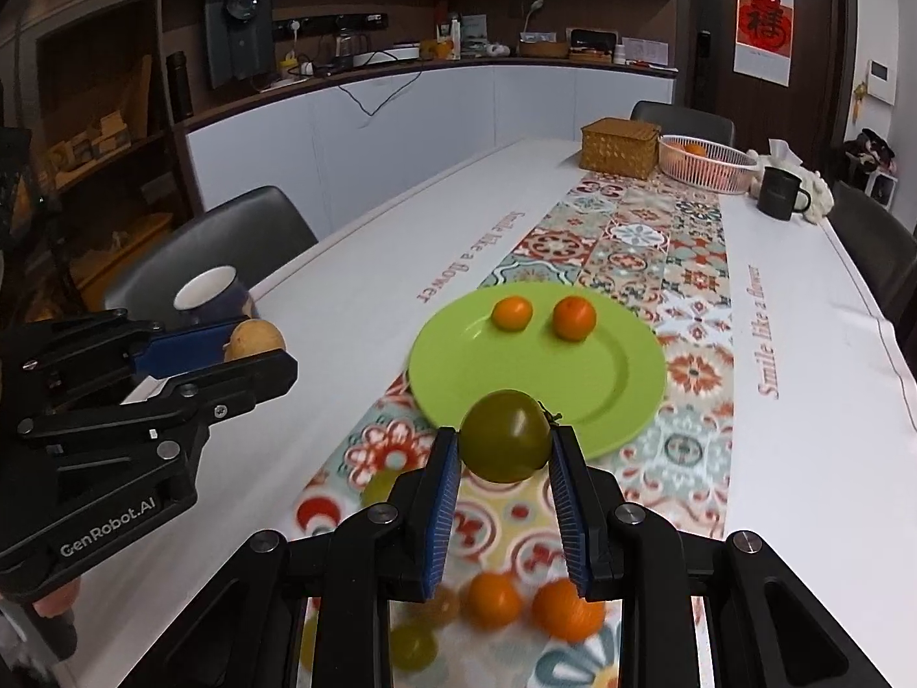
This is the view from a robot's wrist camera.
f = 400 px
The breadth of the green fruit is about 2.6 cm.
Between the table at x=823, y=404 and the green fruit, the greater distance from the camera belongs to the table.
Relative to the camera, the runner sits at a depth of 51.6 cm.
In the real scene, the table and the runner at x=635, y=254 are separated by 31.1 cm, point to point.
